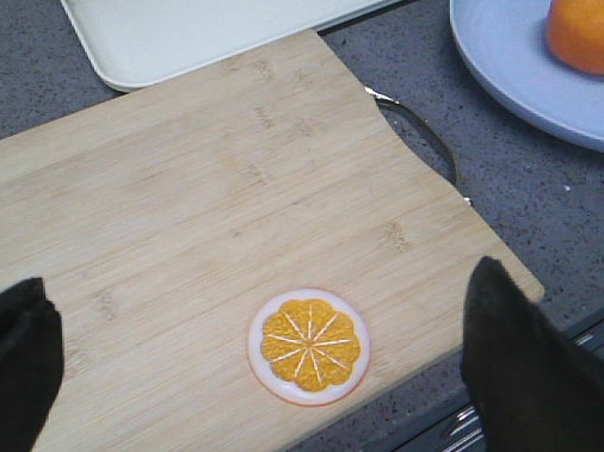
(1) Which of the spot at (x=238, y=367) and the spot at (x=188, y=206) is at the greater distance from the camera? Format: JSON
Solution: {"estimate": "spot at (x=188, y=206)"}
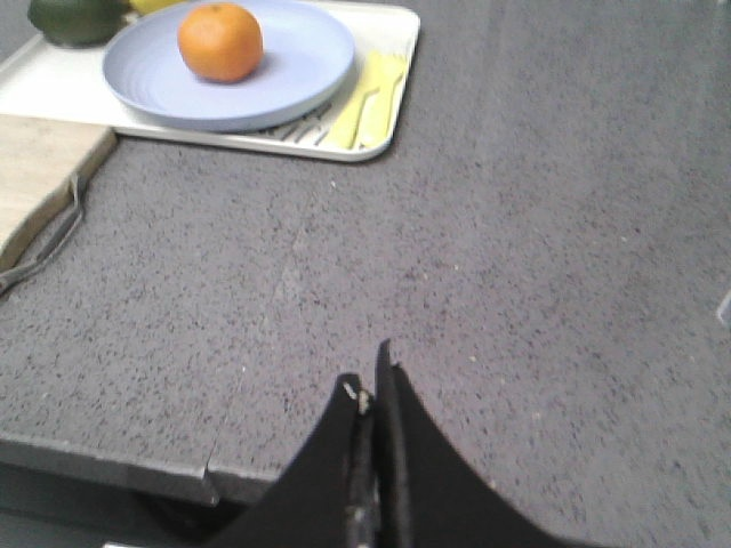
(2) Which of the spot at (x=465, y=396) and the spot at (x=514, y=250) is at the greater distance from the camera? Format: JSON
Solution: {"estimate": "spot at (x=514, y=250)"}
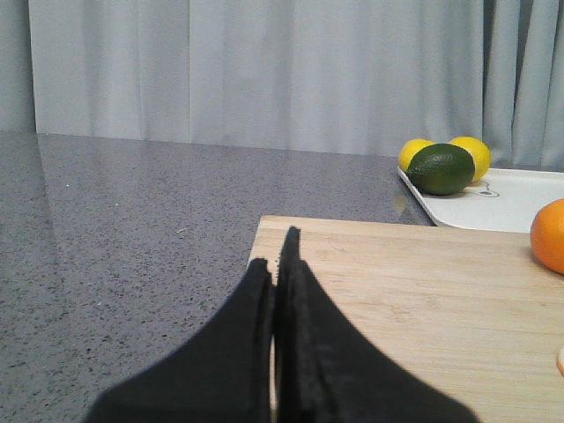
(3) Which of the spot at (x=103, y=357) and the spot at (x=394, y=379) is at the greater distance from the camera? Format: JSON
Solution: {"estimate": "spot at (x=103, y=357)"}
